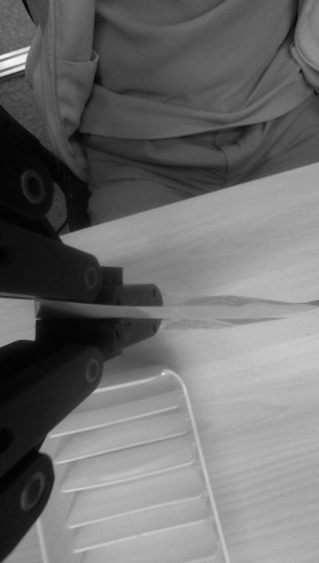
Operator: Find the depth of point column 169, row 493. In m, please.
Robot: around 0.265 m
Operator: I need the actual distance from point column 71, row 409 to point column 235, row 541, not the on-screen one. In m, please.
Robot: around 0.361 m
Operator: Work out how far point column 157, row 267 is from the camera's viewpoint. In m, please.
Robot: around 0.337 m
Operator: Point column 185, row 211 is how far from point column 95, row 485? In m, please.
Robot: around 0.295 m
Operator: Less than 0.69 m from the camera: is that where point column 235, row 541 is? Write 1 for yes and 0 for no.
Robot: 1
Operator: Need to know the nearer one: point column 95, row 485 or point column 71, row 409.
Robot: point column 71, row 409
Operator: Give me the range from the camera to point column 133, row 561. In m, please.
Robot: around 0.254 m
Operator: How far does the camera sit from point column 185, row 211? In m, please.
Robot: around 0.341 m
